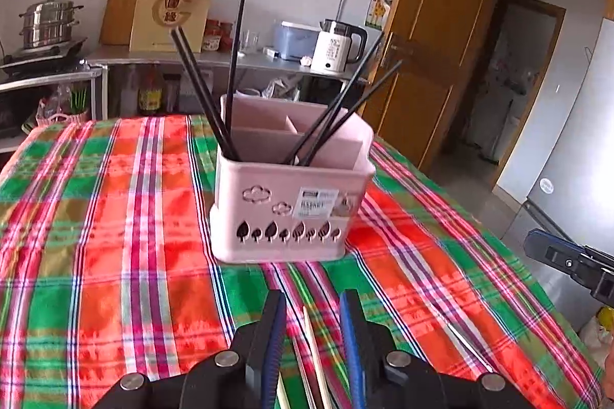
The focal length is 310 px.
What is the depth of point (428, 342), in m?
0.280
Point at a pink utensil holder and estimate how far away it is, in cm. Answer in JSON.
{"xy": [289, 197], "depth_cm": 28.4}
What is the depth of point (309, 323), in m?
0.267
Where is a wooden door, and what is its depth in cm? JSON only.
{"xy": [442, 29], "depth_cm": 134.4}
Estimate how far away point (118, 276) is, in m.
0.243
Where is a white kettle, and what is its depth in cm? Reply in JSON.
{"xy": [337, 49], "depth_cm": 117.9}
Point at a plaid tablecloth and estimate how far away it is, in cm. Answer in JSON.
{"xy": [90, 269], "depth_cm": 23.8}
